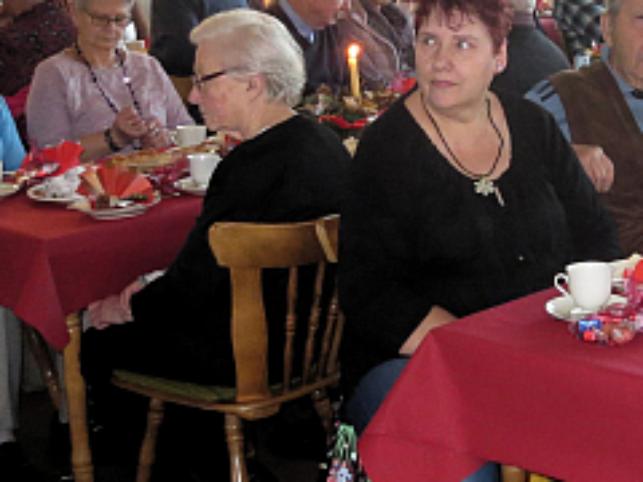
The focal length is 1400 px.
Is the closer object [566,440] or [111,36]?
[566,440]

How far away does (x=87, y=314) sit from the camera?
311 centimetres

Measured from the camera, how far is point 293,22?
482cm

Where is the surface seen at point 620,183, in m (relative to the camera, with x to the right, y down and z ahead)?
(0.66, -0.13, 3.06)

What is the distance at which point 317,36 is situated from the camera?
4902 millimetres

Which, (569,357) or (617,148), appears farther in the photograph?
(617,148)

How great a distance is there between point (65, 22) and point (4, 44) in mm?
234

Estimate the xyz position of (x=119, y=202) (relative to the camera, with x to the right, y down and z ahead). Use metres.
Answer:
(-0.43, -0.09, 3.17)

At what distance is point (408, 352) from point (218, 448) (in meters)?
0.99

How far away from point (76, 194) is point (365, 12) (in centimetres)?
219

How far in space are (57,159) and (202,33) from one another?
0.63m

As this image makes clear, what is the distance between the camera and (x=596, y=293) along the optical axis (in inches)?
78.3

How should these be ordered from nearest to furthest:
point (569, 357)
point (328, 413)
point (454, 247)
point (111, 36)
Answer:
point (569, 357)
point (454, 247)
point (328, 413)
point (111, 36)

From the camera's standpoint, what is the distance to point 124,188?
3.17 metres

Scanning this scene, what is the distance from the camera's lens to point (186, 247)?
114 inches

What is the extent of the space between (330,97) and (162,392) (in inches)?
65.1

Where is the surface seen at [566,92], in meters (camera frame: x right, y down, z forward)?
(0.55, -0.33, 3.10)

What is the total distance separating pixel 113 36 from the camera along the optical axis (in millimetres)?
4171

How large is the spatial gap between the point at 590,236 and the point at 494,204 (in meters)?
0.28

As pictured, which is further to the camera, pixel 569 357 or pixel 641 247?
pixel 641 247

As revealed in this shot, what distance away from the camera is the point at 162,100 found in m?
4.34

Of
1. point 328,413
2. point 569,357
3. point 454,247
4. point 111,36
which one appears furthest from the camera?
point 111,36

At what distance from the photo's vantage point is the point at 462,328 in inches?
80.3
